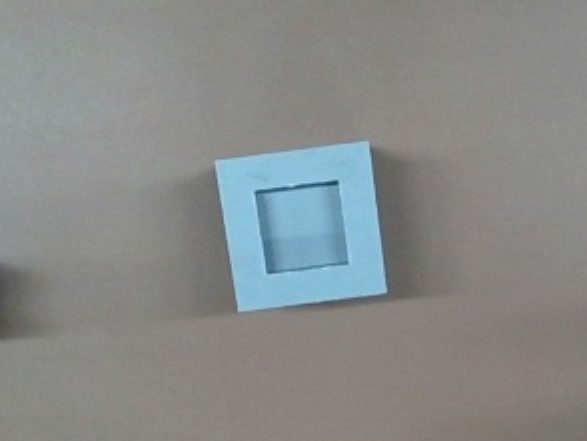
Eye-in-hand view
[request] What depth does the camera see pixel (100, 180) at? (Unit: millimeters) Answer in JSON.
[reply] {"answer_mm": 545}
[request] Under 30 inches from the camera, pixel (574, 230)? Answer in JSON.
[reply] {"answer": true}
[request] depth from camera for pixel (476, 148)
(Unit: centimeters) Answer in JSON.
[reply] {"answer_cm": 52.7}
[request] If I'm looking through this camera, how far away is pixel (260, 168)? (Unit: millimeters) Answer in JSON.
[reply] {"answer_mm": 459}
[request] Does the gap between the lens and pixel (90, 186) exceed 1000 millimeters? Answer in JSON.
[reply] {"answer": false}
